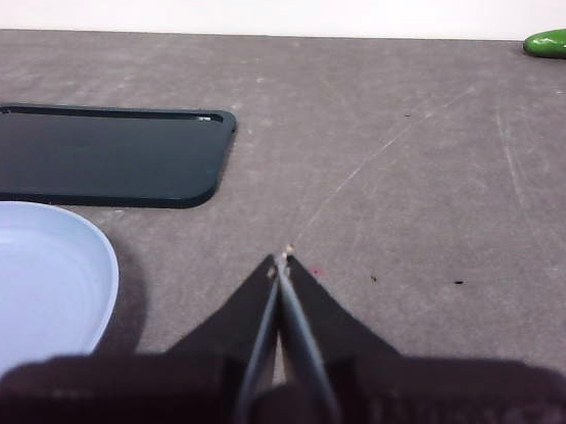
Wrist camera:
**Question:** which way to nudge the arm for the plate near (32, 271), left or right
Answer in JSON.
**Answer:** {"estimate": "left"}

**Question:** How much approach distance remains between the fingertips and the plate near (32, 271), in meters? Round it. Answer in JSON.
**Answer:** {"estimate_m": 0.16}

